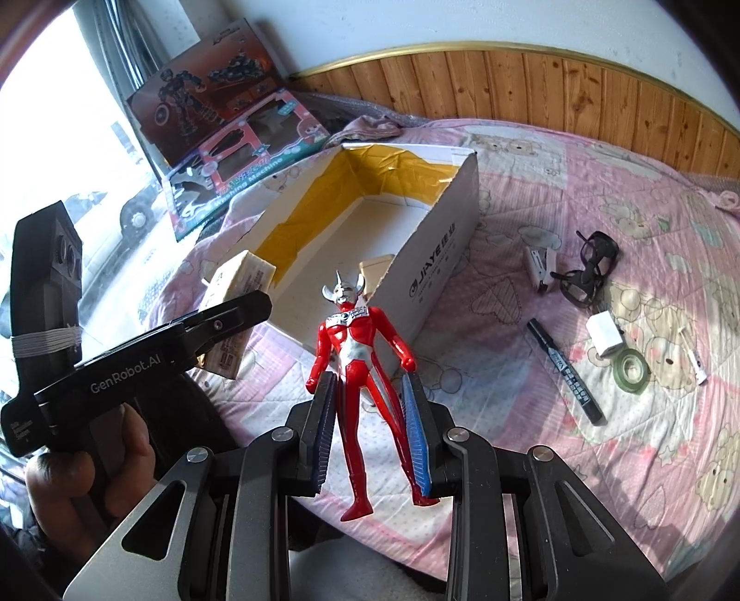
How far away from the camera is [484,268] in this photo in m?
0.344

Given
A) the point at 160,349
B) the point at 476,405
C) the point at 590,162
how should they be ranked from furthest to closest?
the point at 590,162 > the point at 476,405 > the point at 160,349

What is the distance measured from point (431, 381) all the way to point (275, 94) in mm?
875

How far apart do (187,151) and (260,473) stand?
3.132 ft

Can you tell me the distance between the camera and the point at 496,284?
327 mm

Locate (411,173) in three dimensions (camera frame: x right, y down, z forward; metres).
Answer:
(0.067, -0.200, 0.392)

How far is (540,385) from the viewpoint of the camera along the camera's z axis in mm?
243

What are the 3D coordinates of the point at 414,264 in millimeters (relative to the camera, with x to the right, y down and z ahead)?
(43, -38, 252)

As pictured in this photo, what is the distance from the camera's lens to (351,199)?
479 millimetres

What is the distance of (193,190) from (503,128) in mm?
818

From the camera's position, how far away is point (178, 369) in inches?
3.61

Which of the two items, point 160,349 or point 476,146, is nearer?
point 160,349

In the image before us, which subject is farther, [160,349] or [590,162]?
[590,162]

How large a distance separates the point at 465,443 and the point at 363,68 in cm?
85.2

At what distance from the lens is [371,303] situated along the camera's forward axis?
214 mm

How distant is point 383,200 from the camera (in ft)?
1.565

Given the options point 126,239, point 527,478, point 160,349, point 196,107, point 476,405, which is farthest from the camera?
point 126,239

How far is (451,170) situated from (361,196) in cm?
19.3

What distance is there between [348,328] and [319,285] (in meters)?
0.291

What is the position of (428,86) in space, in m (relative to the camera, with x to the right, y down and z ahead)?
(0.157, -0.558, 0.552)

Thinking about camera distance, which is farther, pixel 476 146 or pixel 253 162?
pixel 253 162

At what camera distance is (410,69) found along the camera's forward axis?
0.529m

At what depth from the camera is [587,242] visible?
0.975 ft
